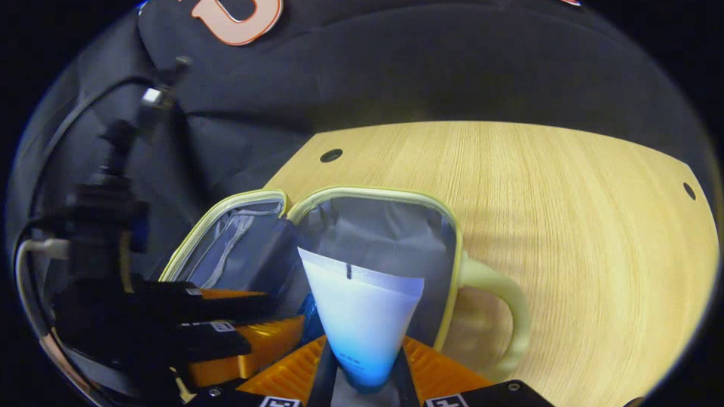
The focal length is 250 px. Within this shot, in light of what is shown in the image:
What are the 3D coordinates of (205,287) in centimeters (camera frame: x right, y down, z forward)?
(-21.6, 12.3, 26.1)

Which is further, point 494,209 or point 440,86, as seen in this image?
point 440,86

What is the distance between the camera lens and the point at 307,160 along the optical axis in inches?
20.61

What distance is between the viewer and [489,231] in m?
0.252

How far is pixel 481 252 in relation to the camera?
0.236m

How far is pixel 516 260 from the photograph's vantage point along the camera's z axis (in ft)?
0.700

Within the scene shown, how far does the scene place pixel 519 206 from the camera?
260 mm

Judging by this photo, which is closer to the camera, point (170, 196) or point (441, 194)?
point (441, 194)

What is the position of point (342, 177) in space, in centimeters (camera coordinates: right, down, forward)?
(-3.4, -5.3, 42.9)

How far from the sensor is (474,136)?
1.308 feet

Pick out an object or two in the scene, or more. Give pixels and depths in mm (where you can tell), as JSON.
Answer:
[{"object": "white-blue tube", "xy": [363, 315], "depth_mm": 84}, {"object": "wooden table", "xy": [590, 217]}]

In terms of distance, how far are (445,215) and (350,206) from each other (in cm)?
11.1

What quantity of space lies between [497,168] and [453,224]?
189 mm

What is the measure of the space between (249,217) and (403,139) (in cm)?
32.6

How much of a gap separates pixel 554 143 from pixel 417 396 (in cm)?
46.9

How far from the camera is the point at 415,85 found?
1.293 ft

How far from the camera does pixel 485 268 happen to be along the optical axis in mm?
185

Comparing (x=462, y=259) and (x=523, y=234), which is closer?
(x=462, y=259)
